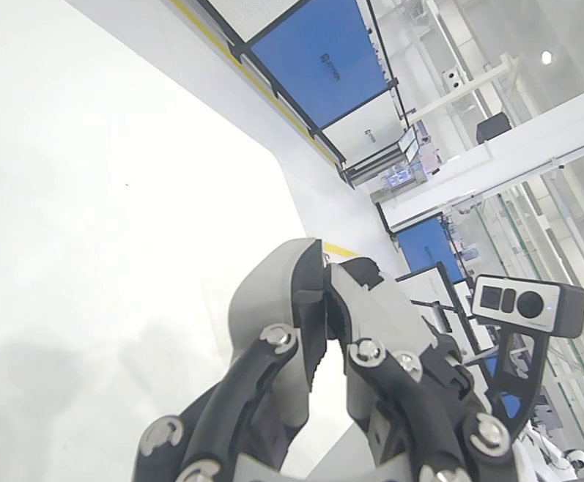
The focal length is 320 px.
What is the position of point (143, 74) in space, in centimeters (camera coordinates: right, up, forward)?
(-17.7, 20.4, 42.1)

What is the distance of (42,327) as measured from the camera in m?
0.23

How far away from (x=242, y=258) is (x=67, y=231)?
22.0cm

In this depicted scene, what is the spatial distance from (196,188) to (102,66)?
6.09 inches

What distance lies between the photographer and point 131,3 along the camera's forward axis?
1246 millimetres

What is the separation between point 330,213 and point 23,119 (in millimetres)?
1972

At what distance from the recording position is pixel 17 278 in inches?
9.08

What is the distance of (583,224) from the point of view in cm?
296.4

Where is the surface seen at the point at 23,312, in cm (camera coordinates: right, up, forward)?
(-17.1, -4.7, 22.6)

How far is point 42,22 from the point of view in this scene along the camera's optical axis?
1.053 ft

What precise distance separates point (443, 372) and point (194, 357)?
0.24 meters

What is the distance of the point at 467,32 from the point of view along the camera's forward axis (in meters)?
3.64

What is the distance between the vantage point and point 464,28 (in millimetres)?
3651

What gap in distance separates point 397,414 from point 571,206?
13.270ft

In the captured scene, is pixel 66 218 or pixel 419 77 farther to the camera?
pixel 419 77

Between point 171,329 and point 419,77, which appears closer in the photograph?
point 171,329

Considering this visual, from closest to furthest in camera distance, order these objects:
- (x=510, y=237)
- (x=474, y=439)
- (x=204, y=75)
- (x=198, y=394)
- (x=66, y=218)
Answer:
(x=474, y=439), (x=66, y=218), (x=198, y=394), (x=204, y=75), (x=510, y=237)

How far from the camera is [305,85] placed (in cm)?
203.8

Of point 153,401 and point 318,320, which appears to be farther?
point 153,401

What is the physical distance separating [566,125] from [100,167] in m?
3.22

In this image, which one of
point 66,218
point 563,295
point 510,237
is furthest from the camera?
point 510,237

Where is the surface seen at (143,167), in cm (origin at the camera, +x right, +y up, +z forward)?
(-15.6, 7.8, 36.6)

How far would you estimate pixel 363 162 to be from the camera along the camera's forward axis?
2797 millimetres
